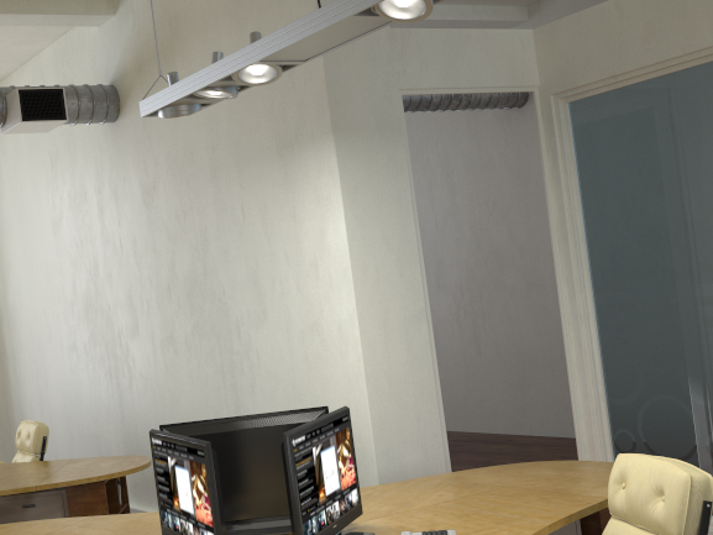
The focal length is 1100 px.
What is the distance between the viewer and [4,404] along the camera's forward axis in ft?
39.4

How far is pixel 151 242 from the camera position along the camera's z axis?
8749 millimetres

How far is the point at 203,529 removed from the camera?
4434 mm

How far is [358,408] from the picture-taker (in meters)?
6.78

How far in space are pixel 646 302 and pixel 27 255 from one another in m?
6.31

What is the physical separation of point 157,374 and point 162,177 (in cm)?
164

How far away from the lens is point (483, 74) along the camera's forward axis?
7.53 m

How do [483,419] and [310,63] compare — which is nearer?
[310,63]

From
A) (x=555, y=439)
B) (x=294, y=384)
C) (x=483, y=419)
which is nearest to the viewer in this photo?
(x=294, y=384)

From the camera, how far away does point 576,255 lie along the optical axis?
774cm

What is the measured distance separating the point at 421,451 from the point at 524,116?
5807 millimetres

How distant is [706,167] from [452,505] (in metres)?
2.88

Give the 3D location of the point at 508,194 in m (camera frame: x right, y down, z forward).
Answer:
(1.57, -0.77, 12.17)

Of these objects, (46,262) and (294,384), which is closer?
(294,384)

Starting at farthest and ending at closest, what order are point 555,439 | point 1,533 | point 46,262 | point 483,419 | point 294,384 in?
1. point 483,419
2. point 555,439
3. point 46,262
4. point 294,384
5. point 1,533

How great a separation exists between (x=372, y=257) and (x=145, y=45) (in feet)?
9.69

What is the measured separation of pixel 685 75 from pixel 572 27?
864 millimetres

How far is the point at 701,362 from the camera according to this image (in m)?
7.14

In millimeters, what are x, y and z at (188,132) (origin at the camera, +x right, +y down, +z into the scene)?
(-1248, -1004, 8109)

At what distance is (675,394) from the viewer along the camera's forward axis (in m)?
7.30

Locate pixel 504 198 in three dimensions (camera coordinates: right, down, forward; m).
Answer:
(1.54, -0.73, 12.22)

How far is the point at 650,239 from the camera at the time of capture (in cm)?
735
